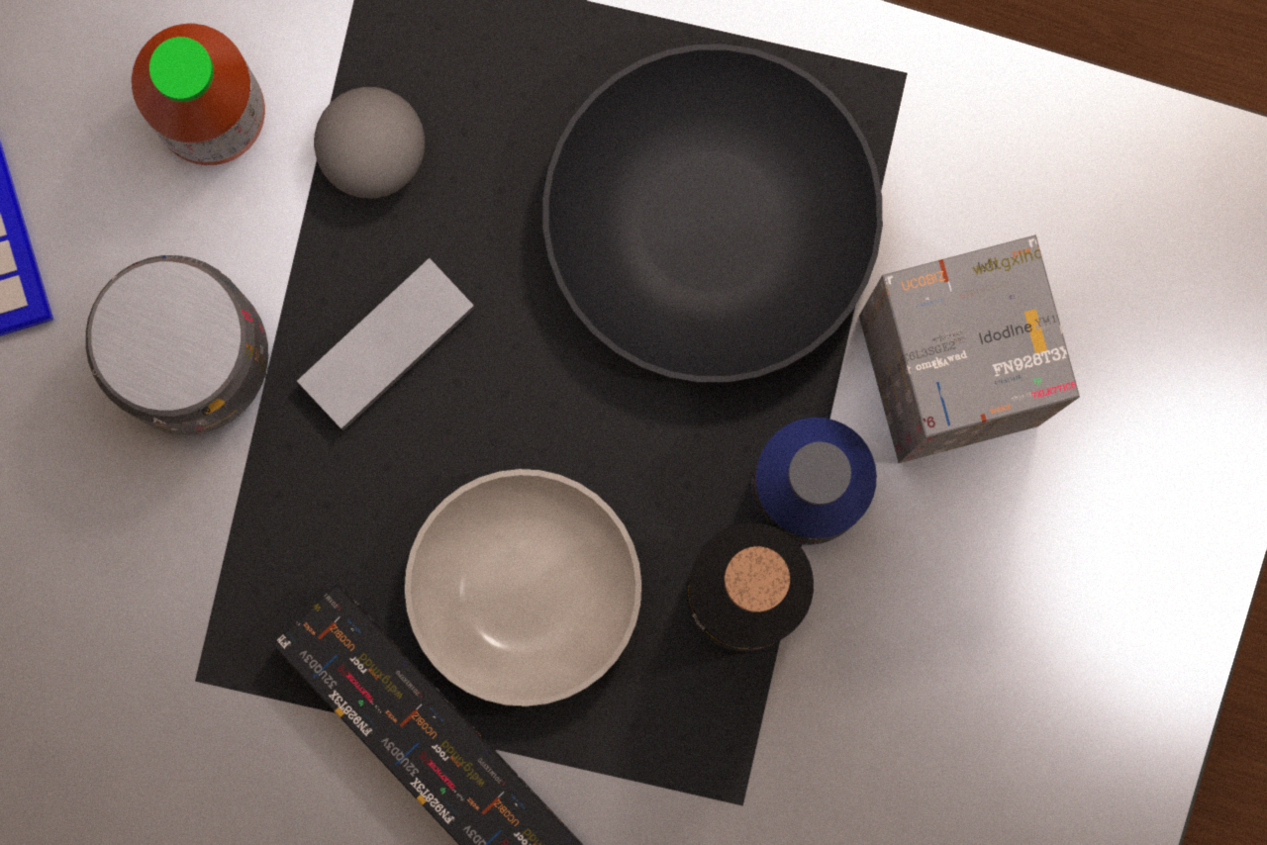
Prompt: Measure the width of the bowl near (713, 213) from the image. (Unit: cm) Answer in JSON.
Response: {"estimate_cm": 17}

Prompt: the depth at the jar? (Unit: cm) Answer in JSON.
Response: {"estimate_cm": 221}

